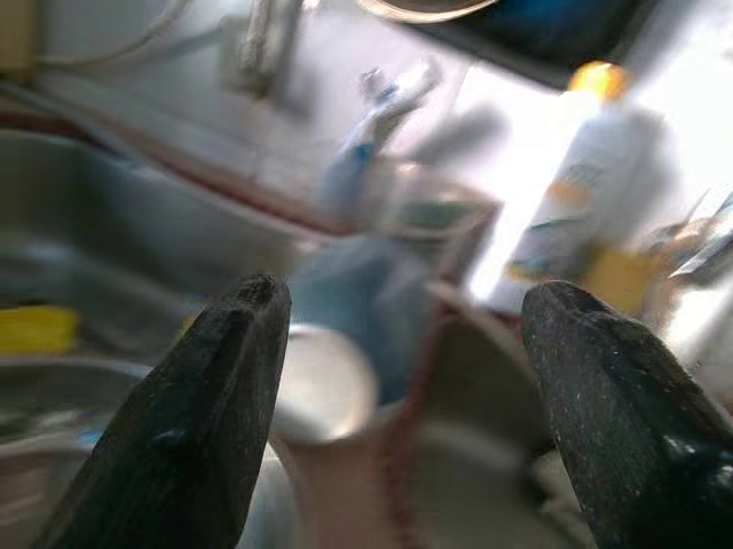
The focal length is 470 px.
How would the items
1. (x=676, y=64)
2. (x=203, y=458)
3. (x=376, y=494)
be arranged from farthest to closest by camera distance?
(x=676, y=64)
(x=376, y=494)
(x=203, y=458)

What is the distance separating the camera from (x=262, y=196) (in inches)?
20.29

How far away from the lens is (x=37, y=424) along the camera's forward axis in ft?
0.53

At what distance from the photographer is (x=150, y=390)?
0.203 feet

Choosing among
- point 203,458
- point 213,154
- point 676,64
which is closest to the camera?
point 203,458

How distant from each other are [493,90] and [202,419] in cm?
48.1

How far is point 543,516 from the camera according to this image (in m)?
0.44

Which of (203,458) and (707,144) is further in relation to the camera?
(707,144)

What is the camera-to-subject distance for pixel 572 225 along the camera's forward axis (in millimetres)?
409

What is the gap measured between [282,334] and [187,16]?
54.9 cm

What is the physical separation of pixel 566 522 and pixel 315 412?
363 millimetres

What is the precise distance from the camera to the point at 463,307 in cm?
42.8

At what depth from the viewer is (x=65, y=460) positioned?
15.8cm

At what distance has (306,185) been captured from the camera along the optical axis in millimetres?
497

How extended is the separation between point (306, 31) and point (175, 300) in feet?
1.08

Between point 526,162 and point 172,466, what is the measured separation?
1.346 feet

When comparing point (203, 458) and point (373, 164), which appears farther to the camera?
point (373, 164)

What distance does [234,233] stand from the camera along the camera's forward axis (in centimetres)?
48.2

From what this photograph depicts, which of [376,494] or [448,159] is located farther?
[448,159]

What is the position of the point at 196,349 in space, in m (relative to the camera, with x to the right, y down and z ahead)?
(-0.025, 0.012, 0.068)

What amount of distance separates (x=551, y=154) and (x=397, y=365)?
0.28 meters

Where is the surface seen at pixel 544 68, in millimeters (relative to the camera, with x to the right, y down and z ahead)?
(164, -187, 428)

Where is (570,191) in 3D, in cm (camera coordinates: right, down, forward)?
(17.2, -6.6, 39.1)
